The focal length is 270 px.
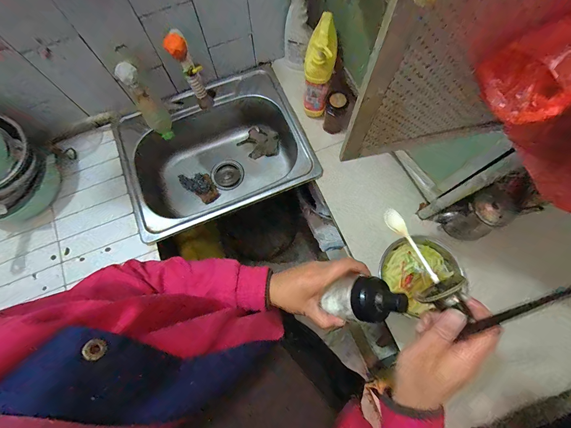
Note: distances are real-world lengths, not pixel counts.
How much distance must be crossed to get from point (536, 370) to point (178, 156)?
1.084 meters

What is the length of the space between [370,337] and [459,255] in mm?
474

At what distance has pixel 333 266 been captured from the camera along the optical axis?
1.233ft

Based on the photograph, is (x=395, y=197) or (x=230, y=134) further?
(x=230, y=134)

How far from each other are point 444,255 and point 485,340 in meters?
0.427

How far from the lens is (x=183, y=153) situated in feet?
2.939

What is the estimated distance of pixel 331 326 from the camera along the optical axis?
37.2 centimetres

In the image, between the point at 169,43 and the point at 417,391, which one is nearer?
the point at 417,391

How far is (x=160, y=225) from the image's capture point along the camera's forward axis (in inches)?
28.55

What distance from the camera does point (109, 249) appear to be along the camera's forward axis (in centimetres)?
70.7

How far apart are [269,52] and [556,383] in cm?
107.1

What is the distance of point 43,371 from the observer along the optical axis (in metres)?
0.161

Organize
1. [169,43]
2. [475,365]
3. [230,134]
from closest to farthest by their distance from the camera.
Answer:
[475,365], [169,43], [230,134]

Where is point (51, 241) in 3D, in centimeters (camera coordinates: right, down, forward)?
(-59.4, 7.1, 69.9)

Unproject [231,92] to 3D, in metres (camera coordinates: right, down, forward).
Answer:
(-0.164, -0.371, 0.842)

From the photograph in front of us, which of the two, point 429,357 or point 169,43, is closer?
point 429,357

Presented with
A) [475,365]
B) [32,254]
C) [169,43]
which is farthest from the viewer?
[32,254]

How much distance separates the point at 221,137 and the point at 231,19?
1.067 ft

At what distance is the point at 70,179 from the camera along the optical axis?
29.01 inches

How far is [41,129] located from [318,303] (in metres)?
0.933

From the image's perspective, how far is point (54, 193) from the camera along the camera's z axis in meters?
0.711

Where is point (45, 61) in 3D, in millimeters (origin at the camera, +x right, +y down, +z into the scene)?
(-566, -361, 647)

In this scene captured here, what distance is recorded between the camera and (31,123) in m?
0.754
